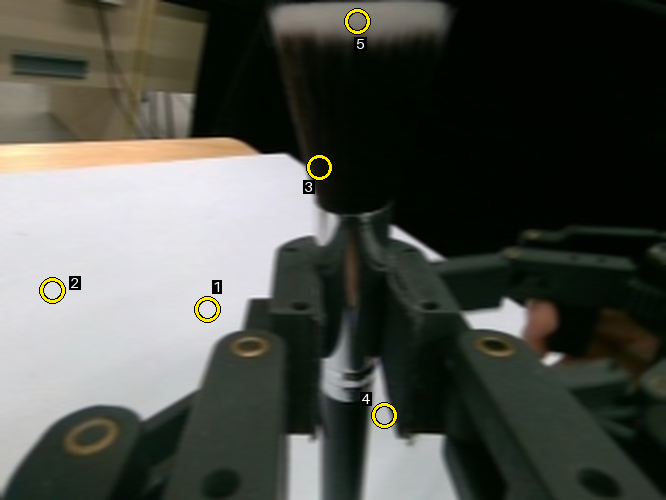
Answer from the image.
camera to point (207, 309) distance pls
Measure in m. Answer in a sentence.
Its depth is about 0.322 m.
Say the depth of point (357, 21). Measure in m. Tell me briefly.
0.063 m, roughly.
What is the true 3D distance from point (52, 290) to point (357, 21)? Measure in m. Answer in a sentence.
The distance is about 0.292 m.
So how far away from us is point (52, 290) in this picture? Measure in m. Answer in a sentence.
It's about 0.281 m away.
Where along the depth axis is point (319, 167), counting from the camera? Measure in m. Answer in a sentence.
It's roughly 0.079 m from the lens.
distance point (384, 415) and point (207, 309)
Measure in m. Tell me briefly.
~0.143 m
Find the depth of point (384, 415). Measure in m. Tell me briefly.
Somewhere near 0.301 m.
